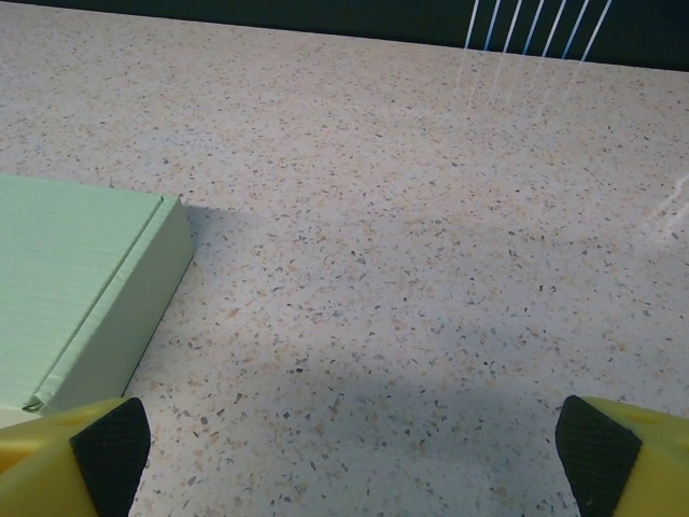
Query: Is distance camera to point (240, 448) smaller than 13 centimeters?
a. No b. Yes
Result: a.
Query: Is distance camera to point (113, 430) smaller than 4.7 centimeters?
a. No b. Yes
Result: a.
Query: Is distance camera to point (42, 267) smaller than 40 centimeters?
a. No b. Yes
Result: b.
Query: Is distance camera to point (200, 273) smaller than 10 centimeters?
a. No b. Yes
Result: a.
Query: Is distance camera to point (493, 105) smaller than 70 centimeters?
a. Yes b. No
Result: a.
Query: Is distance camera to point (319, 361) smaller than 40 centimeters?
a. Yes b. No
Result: a.
